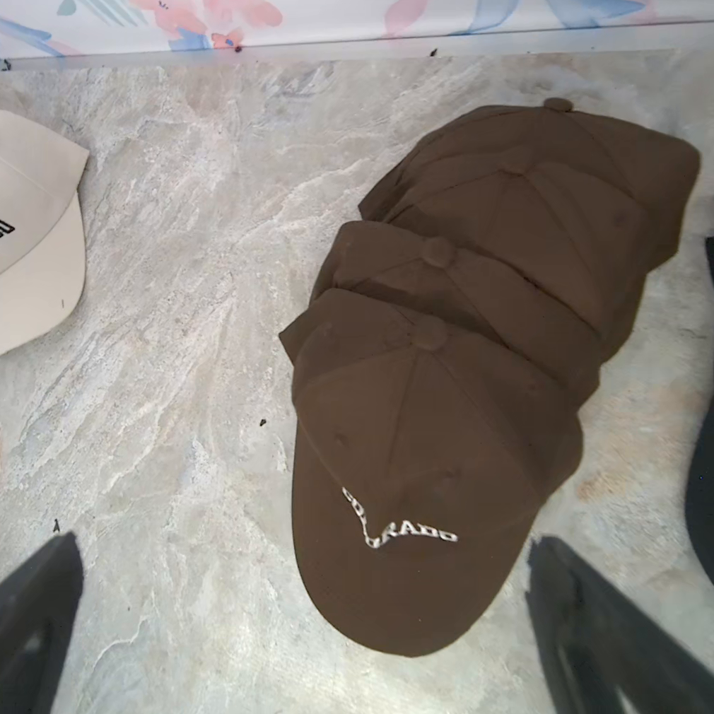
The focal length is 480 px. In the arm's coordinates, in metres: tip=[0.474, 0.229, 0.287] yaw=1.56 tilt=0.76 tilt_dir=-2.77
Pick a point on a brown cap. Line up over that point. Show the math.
Brown cap: at (438, 436)
Going straight down, the gripper lands at: (412, 479)
Error right in the image ≈ 0.013 m
Error up in the image ≈ 0.018 m
Image right, in the arm's axes = (cos(yaw), sin(yaw)) = (cos(1.56), sin(1.56)) = (0.011, 1.000)
Image up, in the arm's axes = (-sin(yaw), cos(yaw)) = (-1.000, 0.011)
Move = error right × image right + error up × image up = 0.013 × (0.011, 1.000) + 0.018 × (-1.000, 0.011) = (-0.018, 0.013) m
Target = tip + move = (0.474, 0.229) + (-0.018, 0.013) = (0.456, 0.242) m
Length of the move = √((-0.018)² + 0.013²) = 0.022 m
Lined up before the move (within 0.02 m)? 0.022 ≥ 0.02, so no
